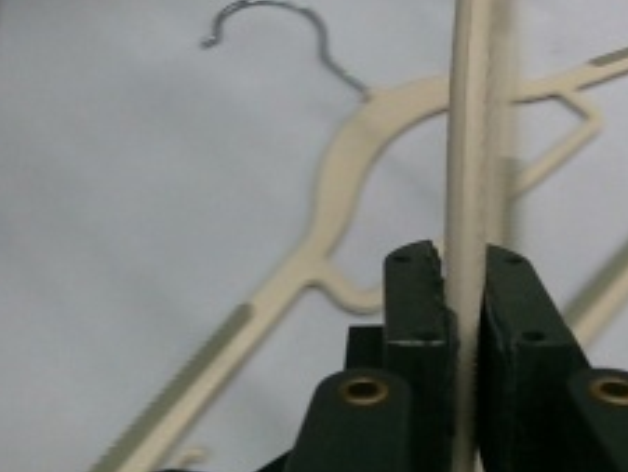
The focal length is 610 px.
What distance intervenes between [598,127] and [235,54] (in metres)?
0.159

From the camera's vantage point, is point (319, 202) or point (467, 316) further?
point (319, 202)

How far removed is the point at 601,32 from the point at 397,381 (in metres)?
0.291

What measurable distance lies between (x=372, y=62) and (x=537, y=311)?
205 mm

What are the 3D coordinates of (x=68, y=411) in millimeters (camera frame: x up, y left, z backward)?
(-48, 65, -172)

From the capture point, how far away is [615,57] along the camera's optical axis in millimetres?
283

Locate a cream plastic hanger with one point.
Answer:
(481, 132)

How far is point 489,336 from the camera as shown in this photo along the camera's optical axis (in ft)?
0.264

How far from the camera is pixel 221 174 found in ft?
0.736

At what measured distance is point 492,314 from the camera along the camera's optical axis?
0.272ft

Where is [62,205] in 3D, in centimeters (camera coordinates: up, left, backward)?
(1.0, 8.1, -21.2)

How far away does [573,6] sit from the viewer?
307 millimetres

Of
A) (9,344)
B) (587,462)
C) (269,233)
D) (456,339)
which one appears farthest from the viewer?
(269,233)

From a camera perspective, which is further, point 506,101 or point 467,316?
point 506,101

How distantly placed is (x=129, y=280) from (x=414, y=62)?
0.508 ft

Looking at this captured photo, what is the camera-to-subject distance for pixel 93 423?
6.70 inches

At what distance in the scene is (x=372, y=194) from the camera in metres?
0.224

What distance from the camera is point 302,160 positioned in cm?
23.1
